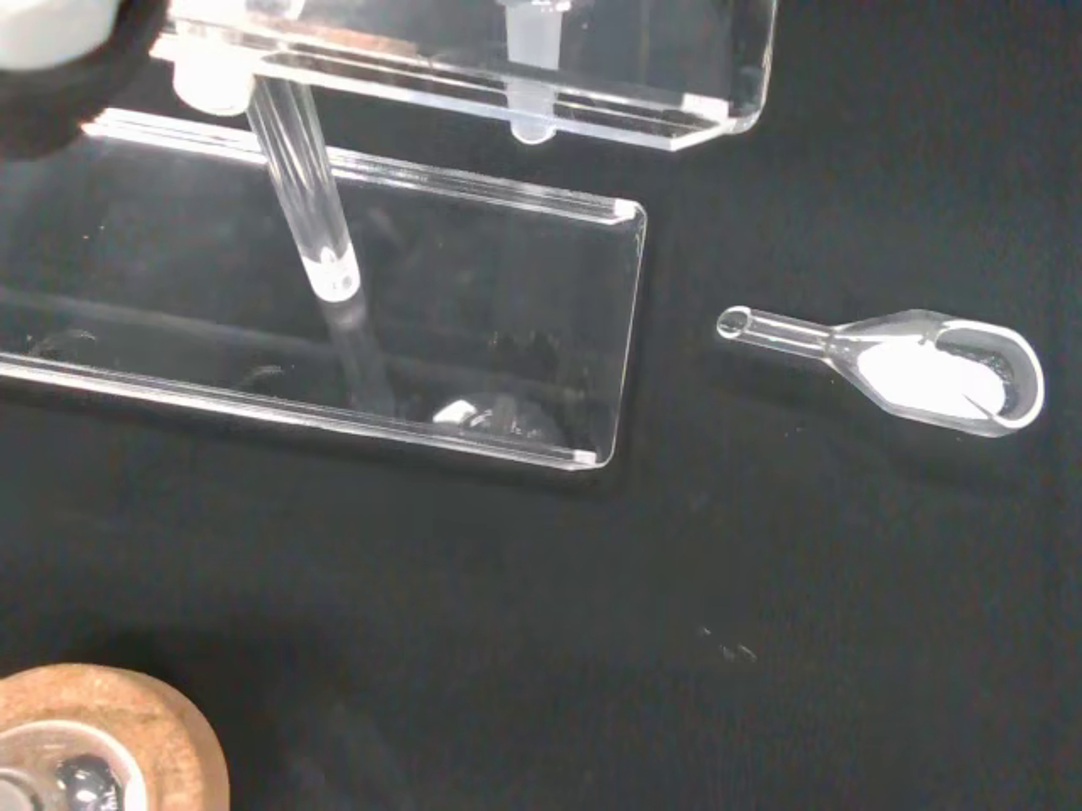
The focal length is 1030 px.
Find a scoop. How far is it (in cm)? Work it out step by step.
Position in the image: (923, 365)
Edges: (718, 316), (1045, 394)
Size in the image = √((1045 - 718)² + (394 - 316)²) = 336 px
Physical size ≈ 10.7 cm
Distance = focal length × physical size / size in the image = 1030 × 10.7 / 336 = 32.8 cm
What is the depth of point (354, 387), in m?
0.335
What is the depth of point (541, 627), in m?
0.318
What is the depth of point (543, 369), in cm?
34.1
